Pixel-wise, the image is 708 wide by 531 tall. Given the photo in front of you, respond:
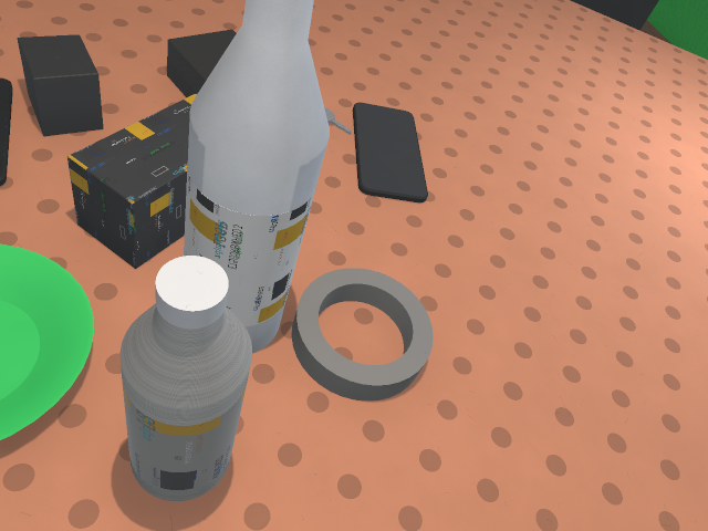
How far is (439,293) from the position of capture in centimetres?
52.5

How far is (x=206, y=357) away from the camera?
26.3 cm

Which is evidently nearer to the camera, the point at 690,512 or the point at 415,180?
the point at 690,512

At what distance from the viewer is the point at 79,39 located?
53.6cm

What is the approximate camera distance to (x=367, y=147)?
62.5cm

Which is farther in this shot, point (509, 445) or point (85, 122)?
point (85, 122)

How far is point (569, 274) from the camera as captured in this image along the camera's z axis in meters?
0.585

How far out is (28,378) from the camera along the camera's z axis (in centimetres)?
38.2

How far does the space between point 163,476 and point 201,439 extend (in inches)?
2.04

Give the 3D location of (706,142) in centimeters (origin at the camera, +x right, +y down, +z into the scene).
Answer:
(50.7, -17.7, 84.2)

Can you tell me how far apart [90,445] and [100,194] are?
17.6 cm

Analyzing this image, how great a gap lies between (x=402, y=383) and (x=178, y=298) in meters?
0.231

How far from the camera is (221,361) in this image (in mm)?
270

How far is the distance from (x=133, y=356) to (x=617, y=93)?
32.95 inches

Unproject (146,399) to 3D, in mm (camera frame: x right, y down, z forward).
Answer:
(-95, 62, 269)

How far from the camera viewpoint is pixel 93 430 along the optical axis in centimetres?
37.5

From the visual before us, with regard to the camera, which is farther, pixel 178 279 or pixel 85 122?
pixel 85 122

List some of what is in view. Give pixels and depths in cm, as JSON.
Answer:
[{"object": "box", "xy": [61, 84], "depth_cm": 50.2}, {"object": "phone", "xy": [388, 154], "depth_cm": 62.6}]
